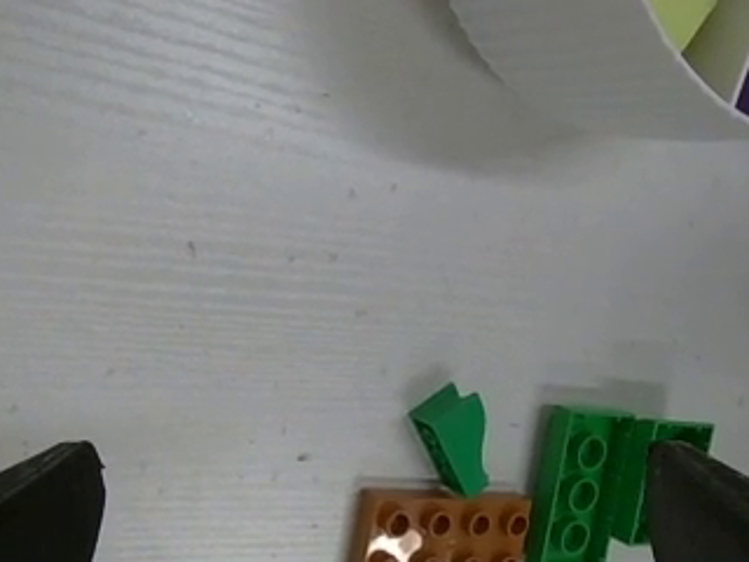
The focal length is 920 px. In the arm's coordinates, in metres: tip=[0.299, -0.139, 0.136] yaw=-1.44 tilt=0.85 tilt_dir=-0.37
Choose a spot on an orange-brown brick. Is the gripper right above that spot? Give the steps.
Orange-brown brick: at (413, 537)
Going straight down, the gripper lands at: (166, 354)
Gap right in the picture ≈ 0.077 m
Gap up in the picture ≈ -0.067 m
Picture right, in the arm's axes = (cos(yaw), sin(yaw)) = (cos(-1.44), sin(-1.44)) = (0.130, -0.991)
Picture up, in the arm's axes = (-sin(yaw), cos(yaw)) = (0.991, 0.130)
Move = gap right × picture right + gap up × picture up = 0.077 × (0.130, -0.991) + (-0.067) × (0.991, 0.130) = (-0.056, -0.085) m
New position = tip + move = (0.299, -0.139) + (-0.056, -0.085) = (0.243, -0.224) m
Distance to move = √((-0.056)² + (-0.085)²) = 0.102 m
Lined up (within 0.02 m)? 0.102 ≥ 0.02, so no
